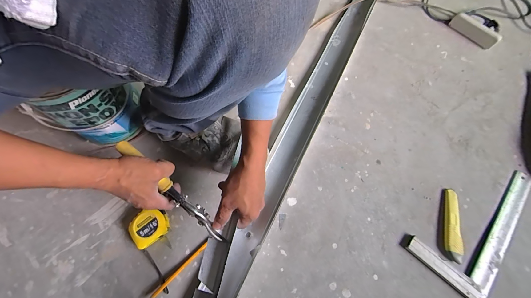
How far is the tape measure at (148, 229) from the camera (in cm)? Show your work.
Edge pixels: (130, 238), (166, 214)
True size across the view ≈ 9.0 cm
Apparent size = √((166 − 130)² + (238 − 214)²) = 43 px
Focal length ≈ 220 px
Distance from the camera = focal length × true size ÷ apparent size = 220 × 9.0 ÷ 43 = 46.0 cm
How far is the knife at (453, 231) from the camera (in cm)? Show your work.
Edge pixels: (447, 189), (456, 262)
True size across the view ≈ 16.5 cm
Apparent size = √((456 − 447)² + (262 − 189)²) = 74 px
Distance from the camera = focal length × true size ÷ apparent size = 220 × 16.5 ÷ 74 = 49.1 cm
